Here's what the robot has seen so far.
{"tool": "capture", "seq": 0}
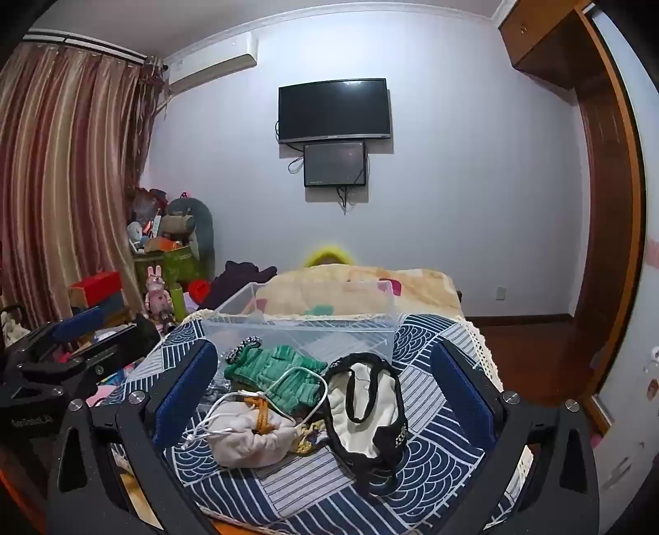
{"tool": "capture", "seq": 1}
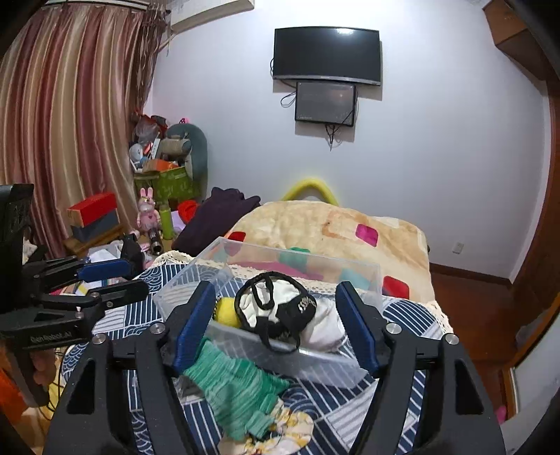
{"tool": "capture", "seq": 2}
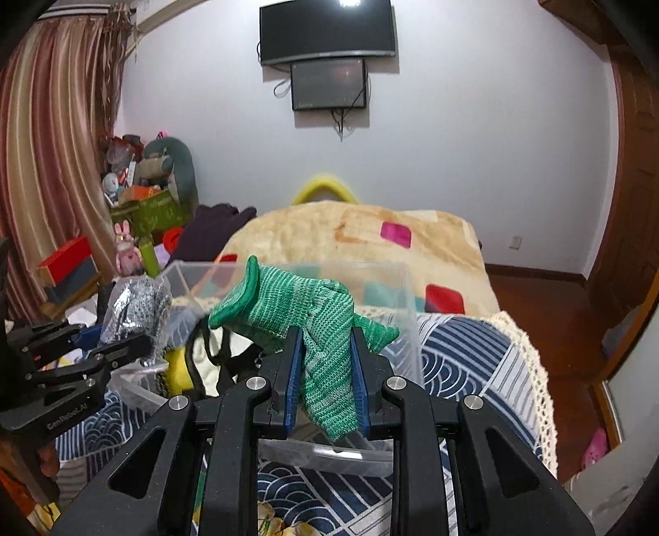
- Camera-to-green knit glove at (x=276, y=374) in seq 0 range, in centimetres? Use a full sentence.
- The camera is 24 cm from the green knit glove at (x=276, y=374) in seq 0.
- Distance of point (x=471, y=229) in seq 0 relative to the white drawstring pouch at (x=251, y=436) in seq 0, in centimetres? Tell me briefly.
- I get 172 cm.
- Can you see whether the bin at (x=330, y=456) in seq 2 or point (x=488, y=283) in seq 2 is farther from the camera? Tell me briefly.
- point (x=488, y=283) in seq 2
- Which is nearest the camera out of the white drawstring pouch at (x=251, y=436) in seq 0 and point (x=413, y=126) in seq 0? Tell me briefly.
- Going with the white drawstring pouch at (x=251, y=436) in seq 0.
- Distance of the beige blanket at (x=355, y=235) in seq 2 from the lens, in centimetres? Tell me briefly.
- About 63 cm.
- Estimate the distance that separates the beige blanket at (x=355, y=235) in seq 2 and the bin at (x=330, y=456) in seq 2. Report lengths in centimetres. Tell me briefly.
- roughly 57 cm
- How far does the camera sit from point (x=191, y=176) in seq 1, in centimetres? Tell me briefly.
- It's 161 cm away.
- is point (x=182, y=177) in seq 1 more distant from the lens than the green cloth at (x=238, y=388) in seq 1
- yes
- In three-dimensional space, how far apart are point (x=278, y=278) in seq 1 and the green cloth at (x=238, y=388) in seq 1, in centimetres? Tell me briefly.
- They're about 15 cm apart.
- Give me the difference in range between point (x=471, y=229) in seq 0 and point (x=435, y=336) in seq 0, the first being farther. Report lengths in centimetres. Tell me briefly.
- Point (x=471, y=229) in seq 0 sits 114 cm further back.
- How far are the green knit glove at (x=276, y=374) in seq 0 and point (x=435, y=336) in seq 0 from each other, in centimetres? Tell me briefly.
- They're about 22 cm apart.
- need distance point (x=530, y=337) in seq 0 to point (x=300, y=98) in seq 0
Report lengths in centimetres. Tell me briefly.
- approx 235 cm
